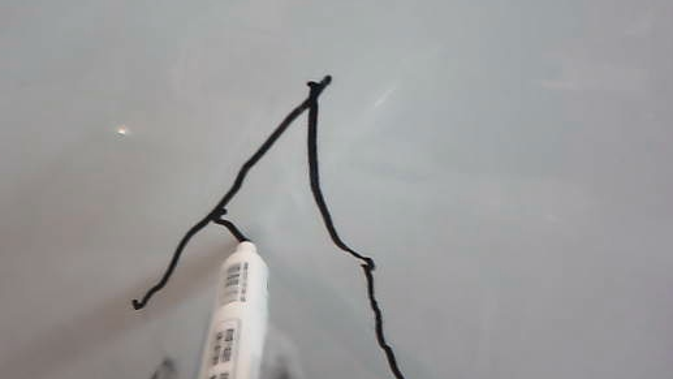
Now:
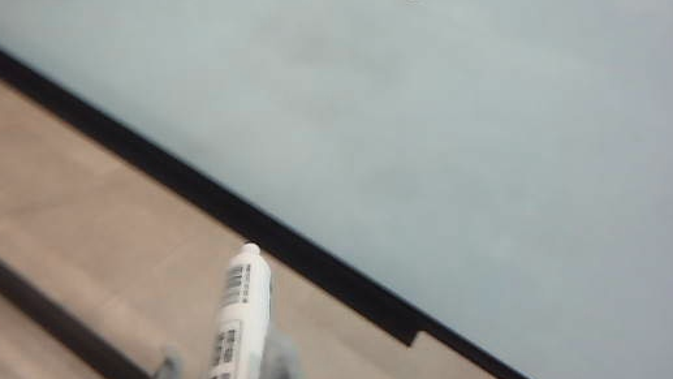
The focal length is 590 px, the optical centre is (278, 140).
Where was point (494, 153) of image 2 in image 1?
out of view
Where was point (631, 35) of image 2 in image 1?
out of view
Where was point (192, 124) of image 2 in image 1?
out of view
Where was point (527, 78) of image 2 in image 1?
out of view
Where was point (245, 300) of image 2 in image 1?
moved
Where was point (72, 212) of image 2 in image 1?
out of view
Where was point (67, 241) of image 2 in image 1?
out of view
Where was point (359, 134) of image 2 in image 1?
out of view
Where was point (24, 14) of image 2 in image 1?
out of view
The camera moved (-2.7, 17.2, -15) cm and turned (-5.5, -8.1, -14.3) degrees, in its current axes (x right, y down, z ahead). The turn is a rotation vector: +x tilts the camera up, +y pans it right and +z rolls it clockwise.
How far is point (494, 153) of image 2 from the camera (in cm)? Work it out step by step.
Match in image 1: out of view, so can't triangulate
Estimated depth ≈ 36.8 cm
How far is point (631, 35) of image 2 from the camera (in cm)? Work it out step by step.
Match in image 1: out of view, so can't triangulate
Estimated depth ≈ 30.6 cm
